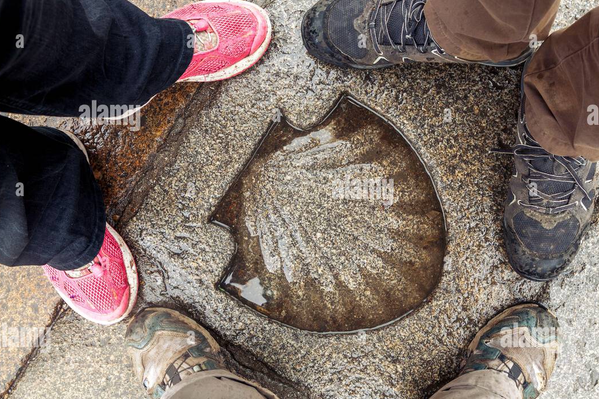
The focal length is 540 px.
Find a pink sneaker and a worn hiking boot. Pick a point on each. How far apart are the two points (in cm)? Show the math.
Pink sneaker: at (224, 37), depth ≈ 64.8 cm
Worn hiking boot: at (377, 27), depth ≈ 65.0 cm
Difference in the image plane ≈ 18.5 cm
Depth difference = 65.0 - 64.8 = 0.2 cm
Total distance = √(difference in the image plane² + depth difference²) = √(18.5² + 0.2²) = 18.5 cm
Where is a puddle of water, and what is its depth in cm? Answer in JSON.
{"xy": [334, 225], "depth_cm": 69.4}
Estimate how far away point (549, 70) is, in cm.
53.1
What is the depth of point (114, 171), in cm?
70.9
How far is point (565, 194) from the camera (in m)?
0.630
